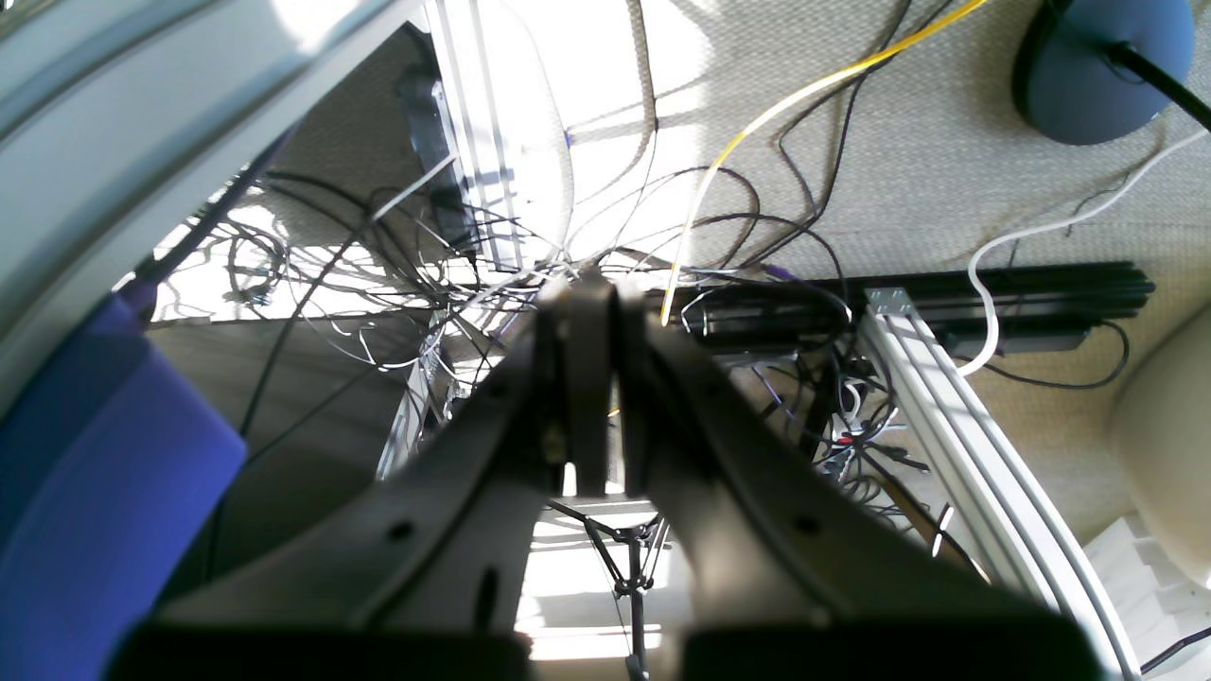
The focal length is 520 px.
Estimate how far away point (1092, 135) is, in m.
0.600
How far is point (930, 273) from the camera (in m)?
0.788
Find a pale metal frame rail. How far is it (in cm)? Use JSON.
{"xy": [936, 398], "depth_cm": 61.3}
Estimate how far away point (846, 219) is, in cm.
72.1
